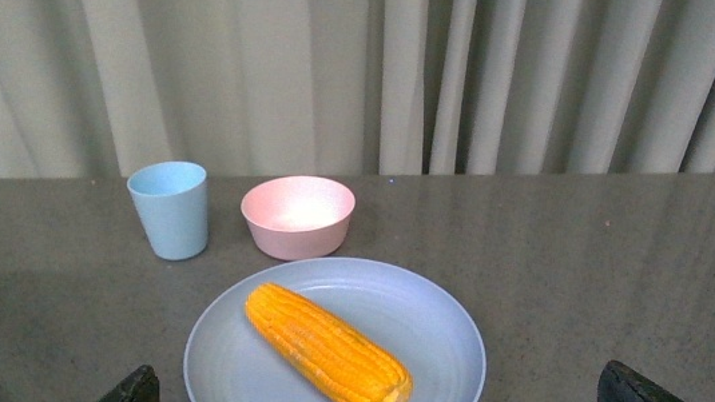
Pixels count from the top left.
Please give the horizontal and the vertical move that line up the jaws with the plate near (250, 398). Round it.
0.07 metres to the left, then 0.21 metres down
